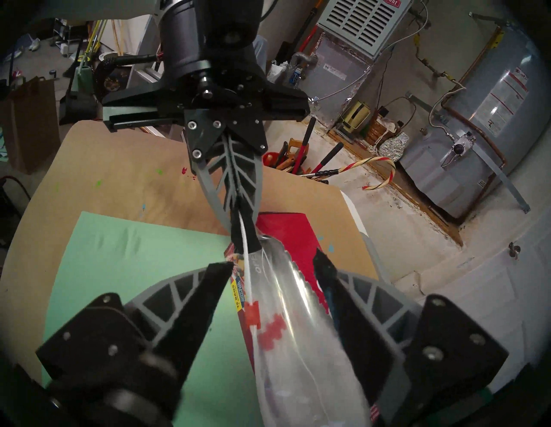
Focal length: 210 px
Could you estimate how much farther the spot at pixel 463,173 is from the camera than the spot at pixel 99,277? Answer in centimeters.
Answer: about 88.2 centimeters
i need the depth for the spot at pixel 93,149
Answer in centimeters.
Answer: about 22.8 centimeters
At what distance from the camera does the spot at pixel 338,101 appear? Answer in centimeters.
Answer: about 126.1 centimeters
